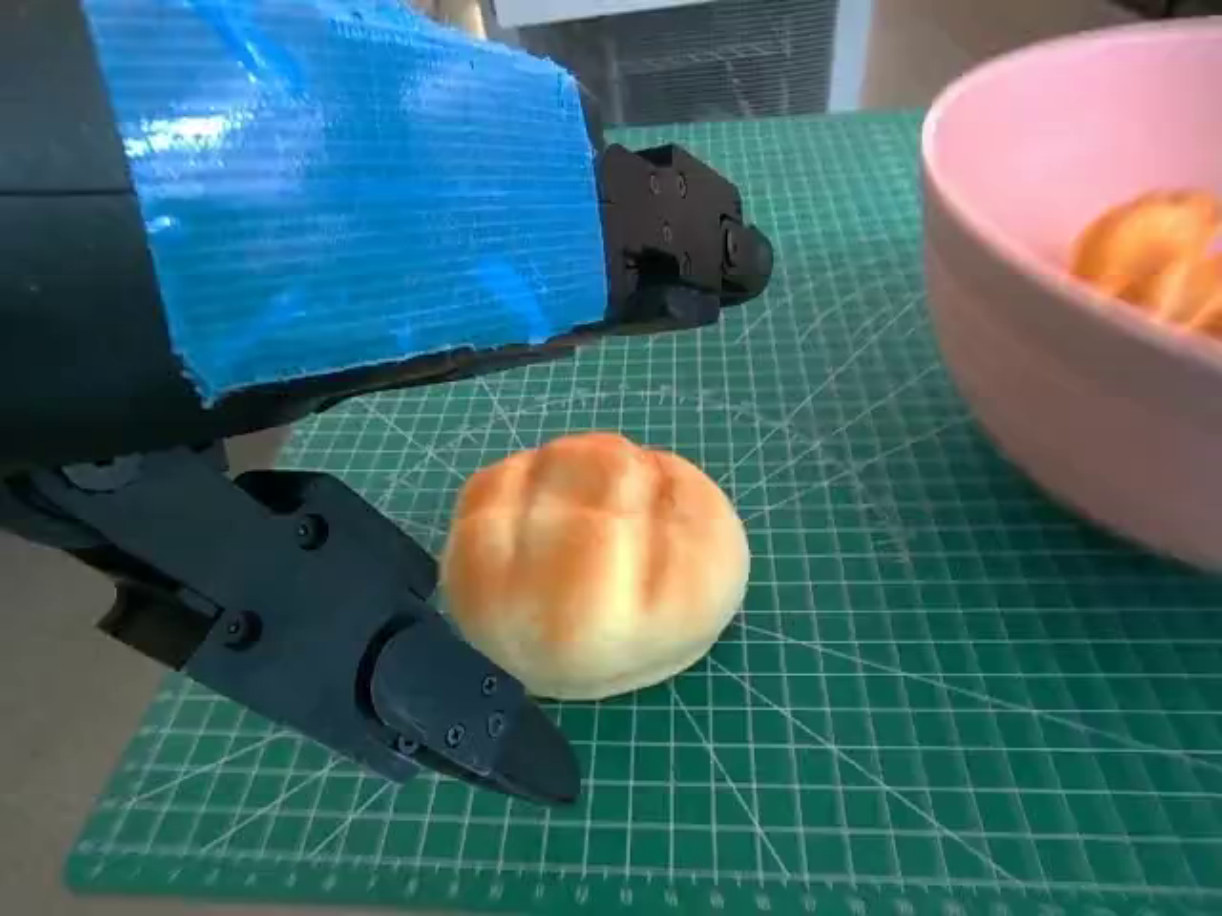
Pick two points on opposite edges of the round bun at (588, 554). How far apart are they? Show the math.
True size ≈ 6.5 cm
Edges: (551, 442), (634, 690)
Apparent size = √((634 − 551)² + (690 − 442)²) = 262 px
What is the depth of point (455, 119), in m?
0.069
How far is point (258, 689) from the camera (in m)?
0.077
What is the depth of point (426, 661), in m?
0.091
